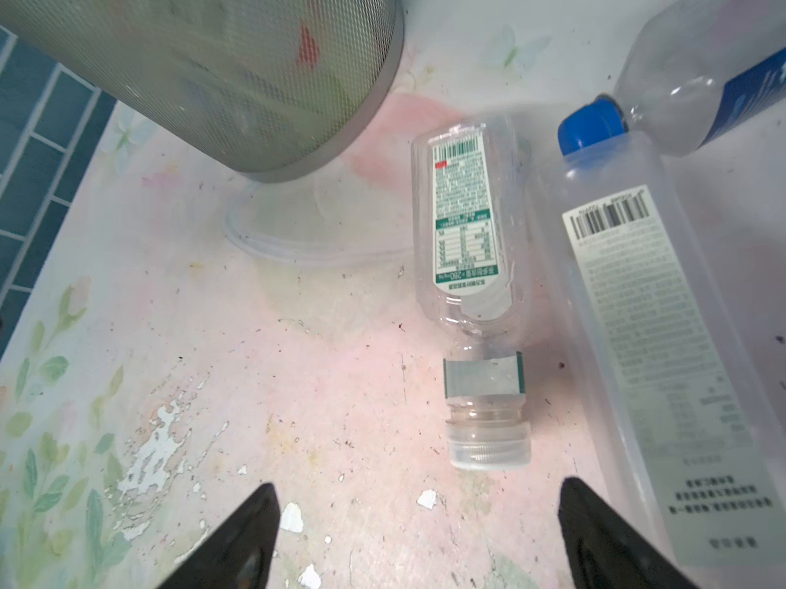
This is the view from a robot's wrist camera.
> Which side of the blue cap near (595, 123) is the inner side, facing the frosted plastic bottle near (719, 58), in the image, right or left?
Right.
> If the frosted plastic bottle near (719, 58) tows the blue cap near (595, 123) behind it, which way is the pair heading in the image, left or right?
Right.
